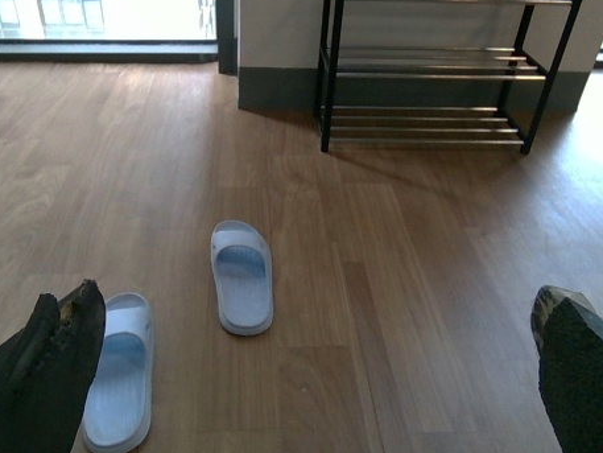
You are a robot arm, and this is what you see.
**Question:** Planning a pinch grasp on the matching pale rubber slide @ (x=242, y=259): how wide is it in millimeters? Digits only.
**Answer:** 85

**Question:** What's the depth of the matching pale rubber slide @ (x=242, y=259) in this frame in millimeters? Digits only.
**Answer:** 826

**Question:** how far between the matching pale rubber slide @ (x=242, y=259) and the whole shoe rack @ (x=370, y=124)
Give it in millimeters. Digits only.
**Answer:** 605

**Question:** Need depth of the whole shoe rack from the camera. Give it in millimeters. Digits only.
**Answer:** 1285

